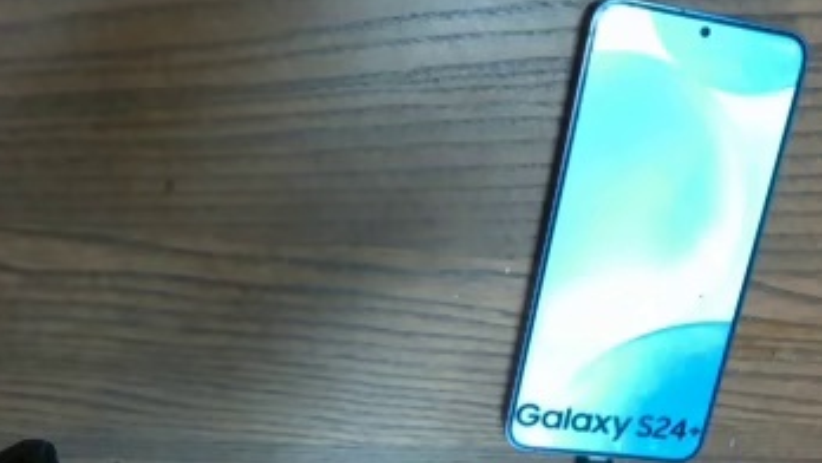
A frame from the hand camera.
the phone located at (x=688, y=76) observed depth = 24.7 centimetres
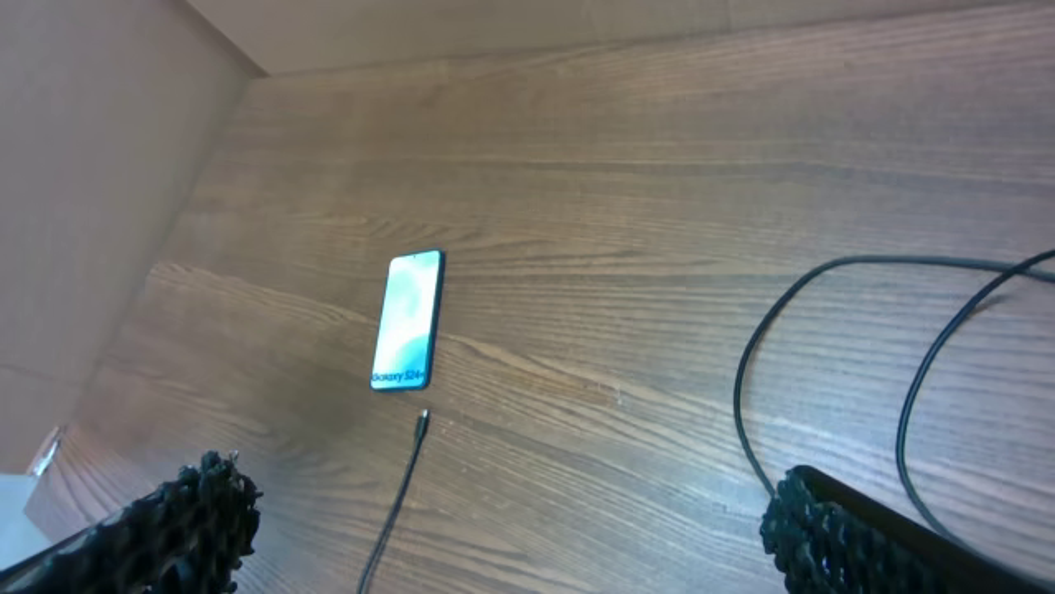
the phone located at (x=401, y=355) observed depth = 57.2 centimetres
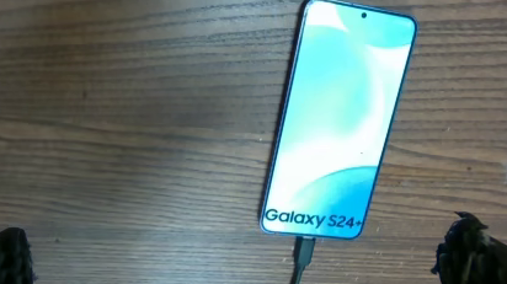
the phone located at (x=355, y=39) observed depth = 24.7 centimetres
